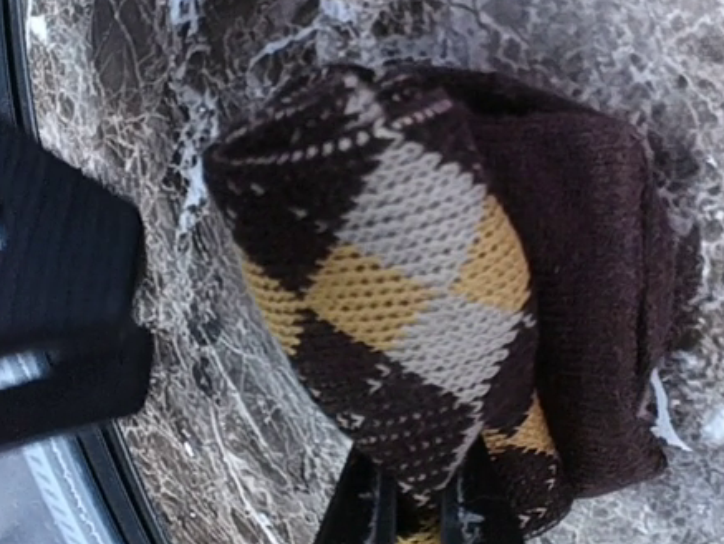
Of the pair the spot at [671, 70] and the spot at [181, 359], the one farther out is the spot at [181, 359].
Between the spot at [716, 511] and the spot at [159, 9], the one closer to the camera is the spot at [716, 511].
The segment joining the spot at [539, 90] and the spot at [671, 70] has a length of 2 centimeters.
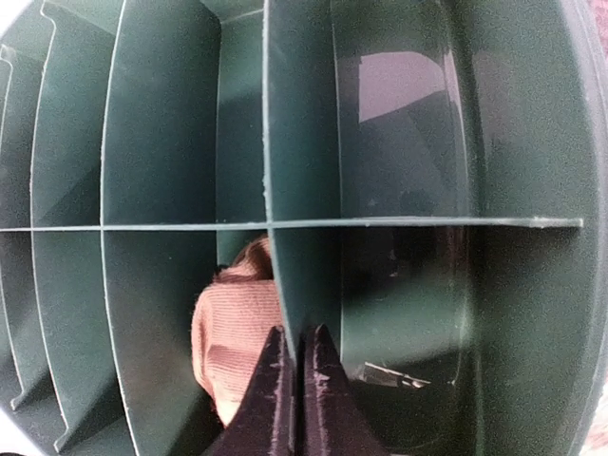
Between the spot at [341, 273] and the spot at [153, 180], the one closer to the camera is the spot at [153, 180].
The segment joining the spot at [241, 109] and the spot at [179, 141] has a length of 3 centimeters.
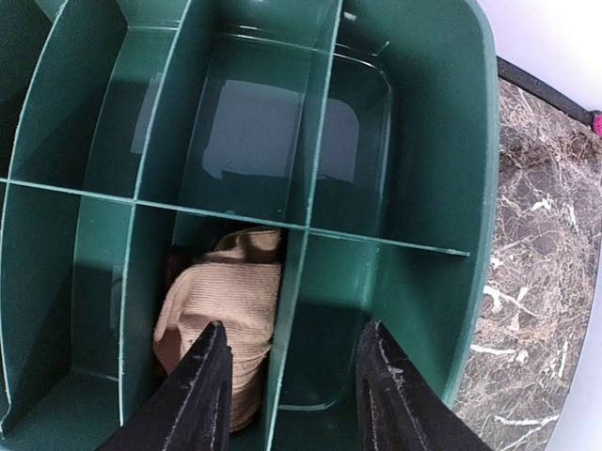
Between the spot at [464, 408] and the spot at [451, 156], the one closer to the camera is the spot at [451, 156].
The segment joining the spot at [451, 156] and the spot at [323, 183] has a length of 7 centimeters.
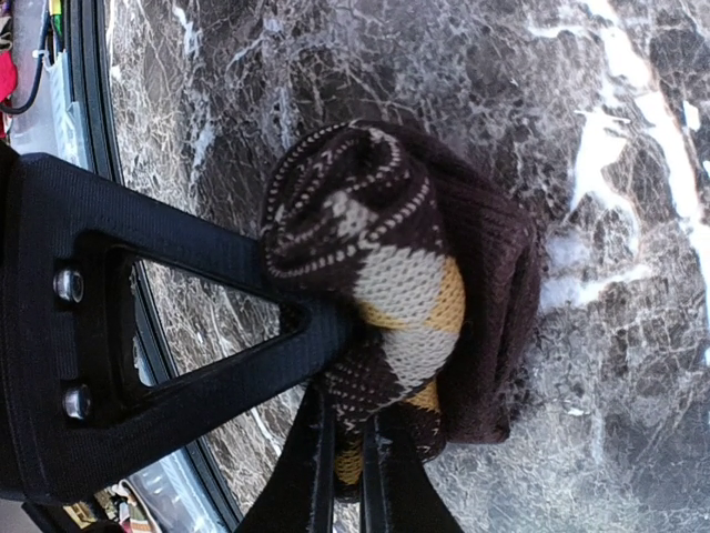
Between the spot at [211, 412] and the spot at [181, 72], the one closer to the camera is the spot at [211, 412].
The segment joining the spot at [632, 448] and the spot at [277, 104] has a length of 13 centimeters.
